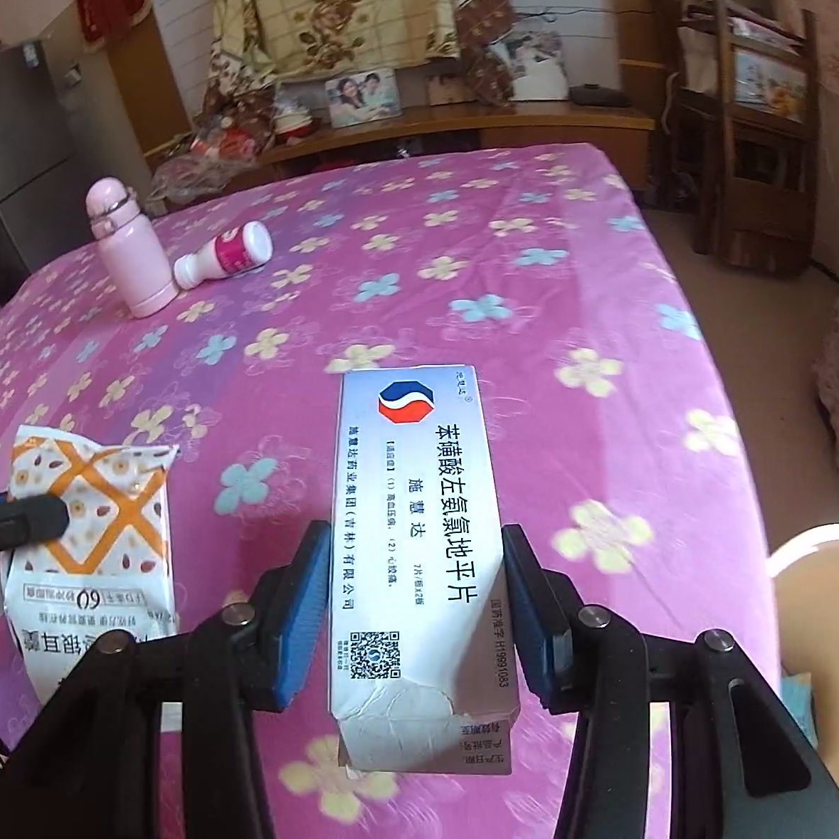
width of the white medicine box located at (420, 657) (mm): 42
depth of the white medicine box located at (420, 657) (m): 0.089
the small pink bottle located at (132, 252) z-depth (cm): 37.3
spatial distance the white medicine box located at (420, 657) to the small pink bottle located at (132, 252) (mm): 471
